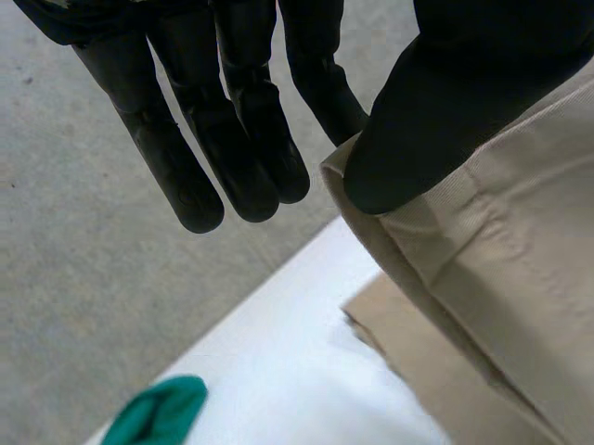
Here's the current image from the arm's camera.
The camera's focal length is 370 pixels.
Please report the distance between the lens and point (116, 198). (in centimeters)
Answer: 59.4 cm
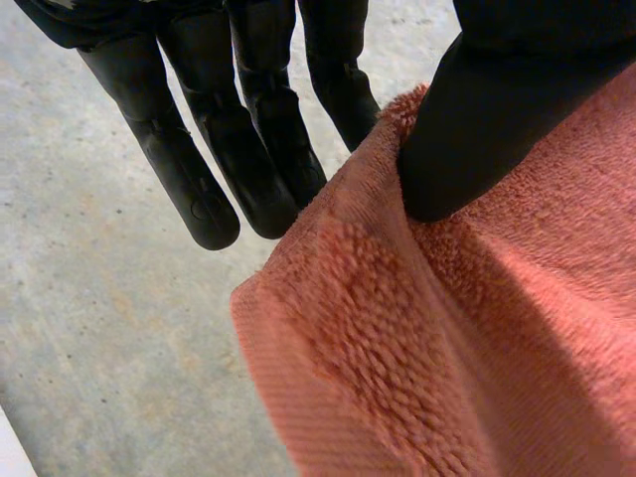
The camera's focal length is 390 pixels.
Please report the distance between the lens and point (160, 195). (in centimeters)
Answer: 72.9 cm
